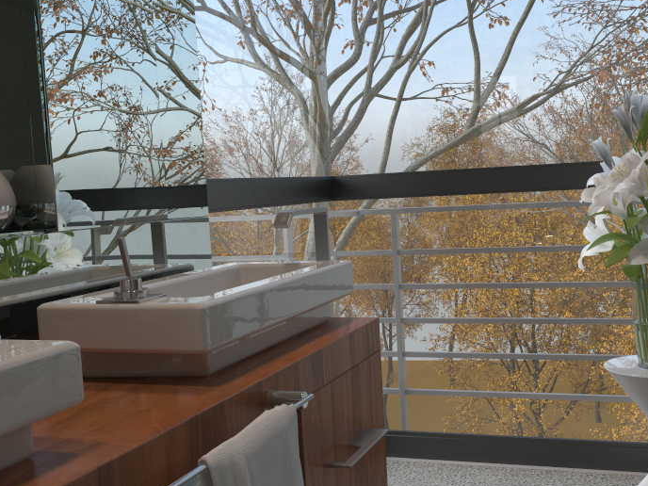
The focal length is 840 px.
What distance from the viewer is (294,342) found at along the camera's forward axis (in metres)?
1.84

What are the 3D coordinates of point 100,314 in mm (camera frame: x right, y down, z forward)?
(-397, 127, 1506)

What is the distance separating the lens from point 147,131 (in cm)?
198

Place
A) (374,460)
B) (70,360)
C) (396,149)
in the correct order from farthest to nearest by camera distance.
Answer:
(396,149) > (374,460) > (70,360)

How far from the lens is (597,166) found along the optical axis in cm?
281

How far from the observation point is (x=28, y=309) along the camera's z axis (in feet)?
5.33

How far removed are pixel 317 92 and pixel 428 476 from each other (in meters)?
12.0

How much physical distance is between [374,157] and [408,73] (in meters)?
10.3

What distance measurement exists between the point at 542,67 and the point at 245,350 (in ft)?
12.3

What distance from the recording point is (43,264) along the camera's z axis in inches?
65.6

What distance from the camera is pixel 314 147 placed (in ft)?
49.1

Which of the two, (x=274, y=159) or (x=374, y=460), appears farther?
(x=274, y=159)

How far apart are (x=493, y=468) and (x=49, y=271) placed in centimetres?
189

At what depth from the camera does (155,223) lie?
79.8 inches

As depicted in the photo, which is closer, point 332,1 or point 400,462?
point 400,462

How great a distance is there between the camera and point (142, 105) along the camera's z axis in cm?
196

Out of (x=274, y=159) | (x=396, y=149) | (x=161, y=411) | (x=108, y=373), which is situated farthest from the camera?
(x=274, y=159)

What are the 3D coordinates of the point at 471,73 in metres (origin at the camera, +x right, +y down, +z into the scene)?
(0.91, -1.05, 5.14)

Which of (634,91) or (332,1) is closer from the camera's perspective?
(634,91)

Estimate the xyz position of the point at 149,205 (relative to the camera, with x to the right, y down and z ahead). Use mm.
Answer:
(-406, -86, 1975)

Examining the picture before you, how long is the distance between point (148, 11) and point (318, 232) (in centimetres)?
72

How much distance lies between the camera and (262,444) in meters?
1.29

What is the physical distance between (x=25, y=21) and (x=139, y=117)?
354 millimetres
